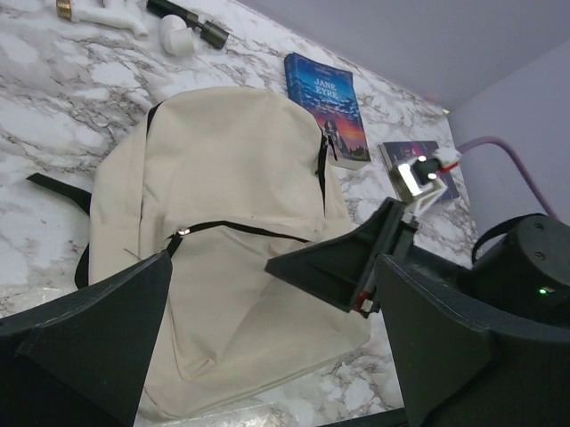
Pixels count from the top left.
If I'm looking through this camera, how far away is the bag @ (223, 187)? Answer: 17.6 inches
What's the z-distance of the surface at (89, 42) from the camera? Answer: 17.9 inches
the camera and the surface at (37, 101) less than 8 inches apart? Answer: nope
